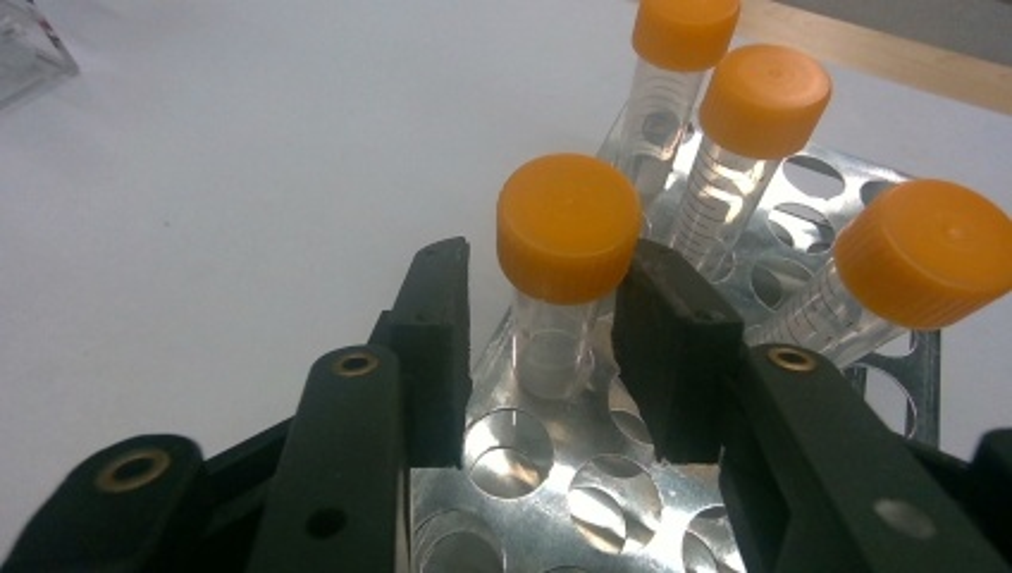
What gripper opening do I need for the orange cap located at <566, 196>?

1.9 cm

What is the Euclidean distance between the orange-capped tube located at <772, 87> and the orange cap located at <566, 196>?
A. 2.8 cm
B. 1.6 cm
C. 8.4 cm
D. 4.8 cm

D.

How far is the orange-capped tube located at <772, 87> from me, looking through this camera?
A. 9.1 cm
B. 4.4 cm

A.

